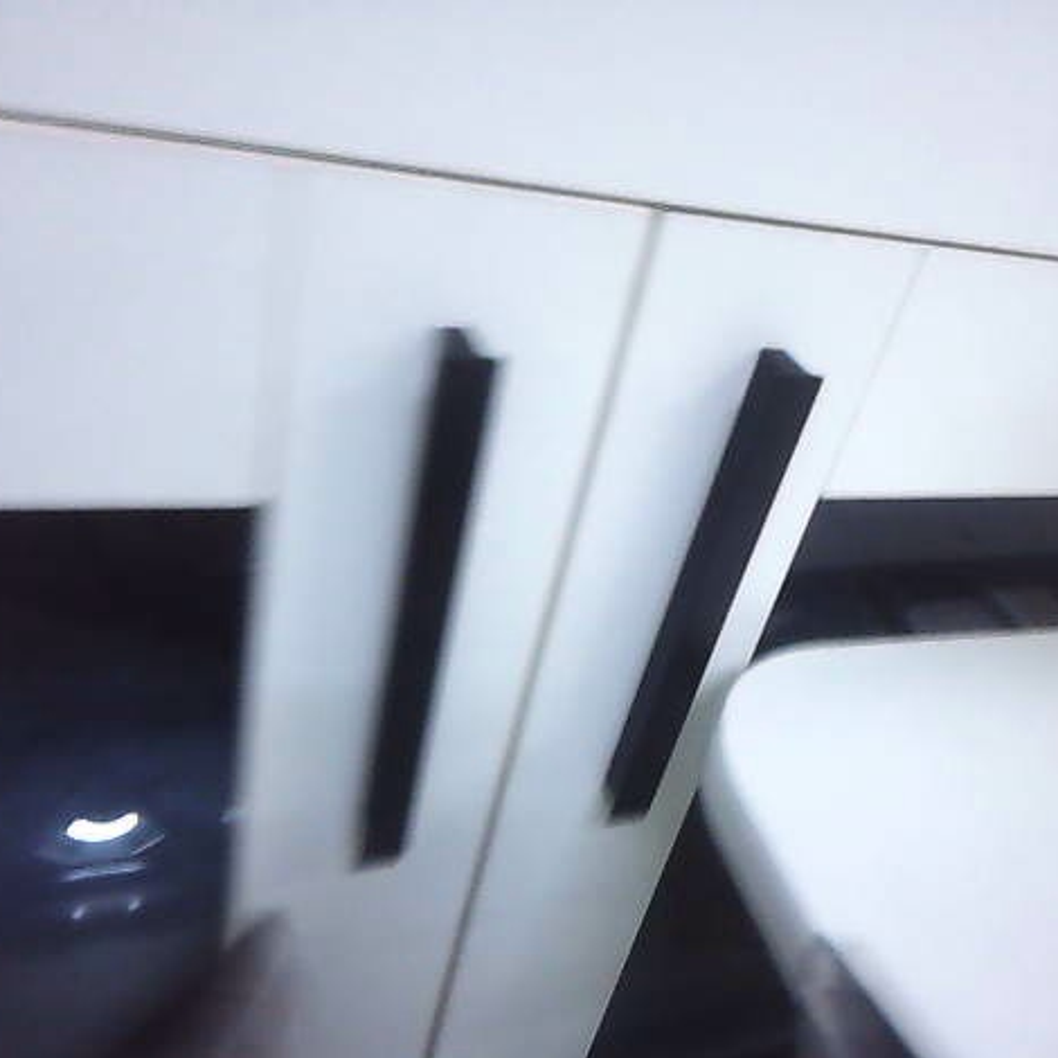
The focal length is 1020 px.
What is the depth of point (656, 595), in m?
0.266
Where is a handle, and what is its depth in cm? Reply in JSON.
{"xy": [782, 392], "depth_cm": 22.4}
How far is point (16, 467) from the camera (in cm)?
18.3
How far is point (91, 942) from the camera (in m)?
0.266
